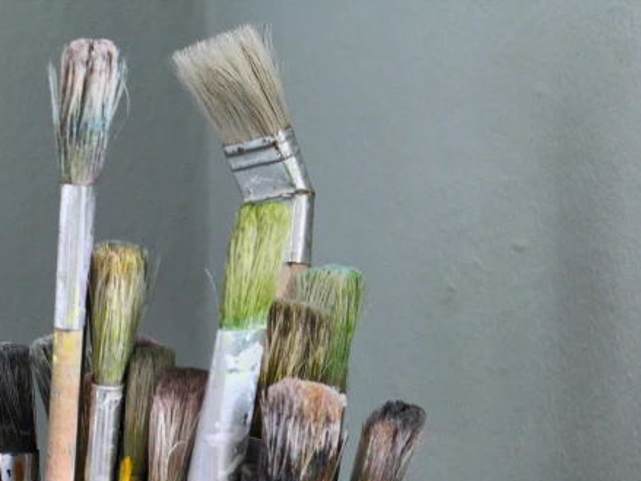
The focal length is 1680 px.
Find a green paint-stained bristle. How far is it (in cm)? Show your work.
Position in the image: (114, 307)
Endpoints: (108, 385), (120, 241)
Size in the image = √((120 - 108)² + (385 - 241)²) = 144 px
Physical size ≈ 4.8 cm
Depth = focal length · physical size / size in the image = 1680 · 4.8 / 144 = 56.0 cm
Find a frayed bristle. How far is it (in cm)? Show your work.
Position in the image: (85, 107)
Endpoints: (76, 184), (94, 40)
Size in the image = √((94 - 76)² + (184 - 40)²) = 145 px
Physical size ≈ 4.7 cm
Depth = focal length · physical size / size in the image = 1680 · 4.7 / 145 = 54.5 cm
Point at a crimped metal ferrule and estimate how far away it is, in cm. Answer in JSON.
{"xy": [224, 424], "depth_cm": 55.1}
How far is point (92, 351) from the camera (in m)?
0.566
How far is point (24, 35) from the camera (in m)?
0.766
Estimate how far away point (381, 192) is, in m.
0.719
